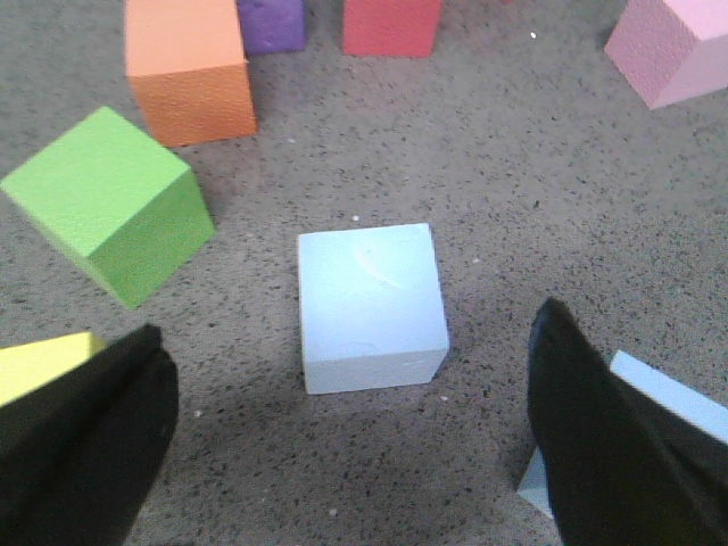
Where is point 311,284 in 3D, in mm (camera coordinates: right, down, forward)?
(-23, 16, 238)

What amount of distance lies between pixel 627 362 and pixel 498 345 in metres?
0.073

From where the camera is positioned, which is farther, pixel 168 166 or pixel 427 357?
pixel 168 166

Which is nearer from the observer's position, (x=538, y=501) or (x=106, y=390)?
(x=106, y=390)

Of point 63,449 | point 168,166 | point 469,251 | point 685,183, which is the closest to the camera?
point 63,449

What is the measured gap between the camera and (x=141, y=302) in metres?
0.291

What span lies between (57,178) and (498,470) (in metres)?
0.242

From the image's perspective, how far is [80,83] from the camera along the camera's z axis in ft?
1.186

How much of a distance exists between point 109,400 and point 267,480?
0.636ft

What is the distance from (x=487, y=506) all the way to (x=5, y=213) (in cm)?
29.6

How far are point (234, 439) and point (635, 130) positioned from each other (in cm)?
30.2

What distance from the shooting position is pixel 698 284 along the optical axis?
1.015 ft

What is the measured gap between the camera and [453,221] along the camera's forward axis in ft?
1.060

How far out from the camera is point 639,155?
0.350 metres

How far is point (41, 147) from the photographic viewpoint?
336 mm

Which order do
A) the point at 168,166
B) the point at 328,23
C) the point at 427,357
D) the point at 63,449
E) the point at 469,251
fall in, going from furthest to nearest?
the point at 328,23, the point at 469,251, the point at 168,166, the point at 427,357, the point at 63,449

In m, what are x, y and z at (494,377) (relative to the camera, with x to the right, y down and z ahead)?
(0.065, 0.065, 0.281)

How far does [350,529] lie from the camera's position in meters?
0.247

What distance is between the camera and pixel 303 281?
0.238 metres

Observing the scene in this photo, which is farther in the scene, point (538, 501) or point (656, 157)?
point (656, 157)

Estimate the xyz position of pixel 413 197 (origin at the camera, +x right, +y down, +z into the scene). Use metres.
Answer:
(0.029, -0.030, 0.330)

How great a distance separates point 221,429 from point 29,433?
21.2 cm

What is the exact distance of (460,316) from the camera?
0.970ft
